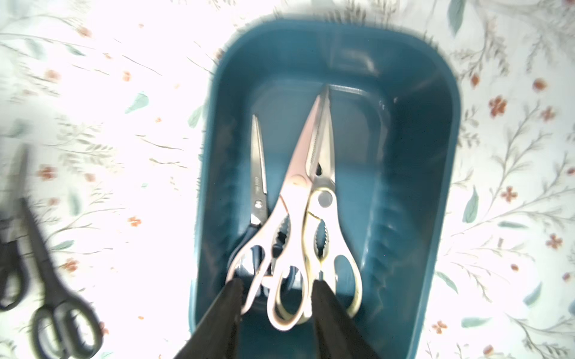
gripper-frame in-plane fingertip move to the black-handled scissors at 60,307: 24.3 centimeters to the left / 13.5 centimeters down
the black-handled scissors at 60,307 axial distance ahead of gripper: 7.4 centimeters
